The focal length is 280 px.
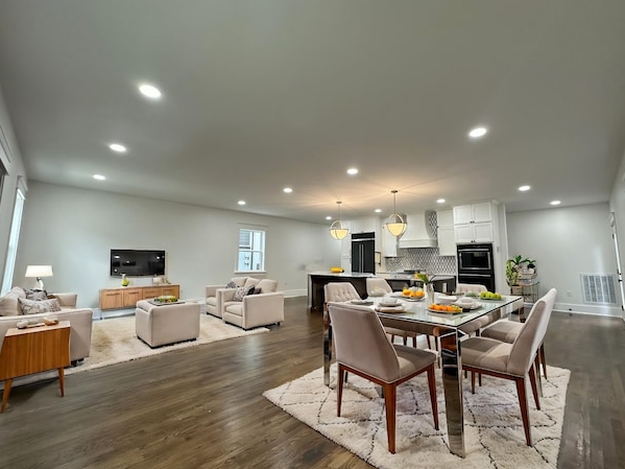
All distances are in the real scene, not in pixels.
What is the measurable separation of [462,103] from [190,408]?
3550 millimetres

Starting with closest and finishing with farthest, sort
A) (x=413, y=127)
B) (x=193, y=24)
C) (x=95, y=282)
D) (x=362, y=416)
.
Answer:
(x=193, y=24) → (x=362, y=416) → (x=413, y=127) → (x=95, y=282)

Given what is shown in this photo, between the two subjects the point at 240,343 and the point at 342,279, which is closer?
the point at 240,343

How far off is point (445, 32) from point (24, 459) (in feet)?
12.3

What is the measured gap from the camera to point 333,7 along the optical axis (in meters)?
1.61

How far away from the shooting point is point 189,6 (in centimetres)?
164

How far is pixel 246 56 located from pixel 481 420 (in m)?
3.22

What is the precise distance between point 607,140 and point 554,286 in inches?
202

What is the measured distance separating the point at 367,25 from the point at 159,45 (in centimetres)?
140

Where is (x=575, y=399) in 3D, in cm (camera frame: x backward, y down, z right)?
(-245, 144, 230)

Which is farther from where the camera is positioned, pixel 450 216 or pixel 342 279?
pixel 450 216

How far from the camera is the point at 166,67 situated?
7.10 ft

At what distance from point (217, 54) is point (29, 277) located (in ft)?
19.5

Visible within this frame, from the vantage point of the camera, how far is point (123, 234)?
6.55 metres

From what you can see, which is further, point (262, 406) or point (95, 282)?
point (95, 282)

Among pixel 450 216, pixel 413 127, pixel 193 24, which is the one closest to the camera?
pixel 193 24

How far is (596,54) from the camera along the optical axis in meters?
1.89

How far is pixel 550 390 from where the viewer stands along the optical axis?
8.58ft

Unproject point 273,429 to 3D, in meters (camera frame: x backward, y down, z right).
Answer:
(-2.10, 1.41, -0.28)

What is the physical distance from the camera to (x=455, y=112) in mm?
2673

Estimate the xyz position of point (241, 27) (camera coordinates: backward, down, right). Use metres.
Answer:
(-1.78, -1.30, -0.44)

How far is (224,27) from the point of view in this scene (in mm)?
1777

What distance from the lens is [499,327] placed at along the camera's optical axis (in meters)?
2.83
